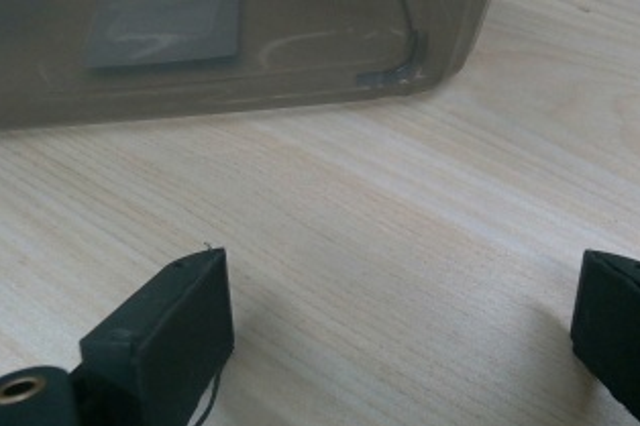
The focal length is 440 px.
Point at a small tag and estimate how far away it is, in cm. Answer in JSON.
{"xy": [147, 31], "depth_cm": 15.6}
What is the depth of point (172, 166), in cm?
12.8
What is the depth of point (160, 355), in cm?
6.2
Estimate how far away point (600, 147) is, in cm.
13.1
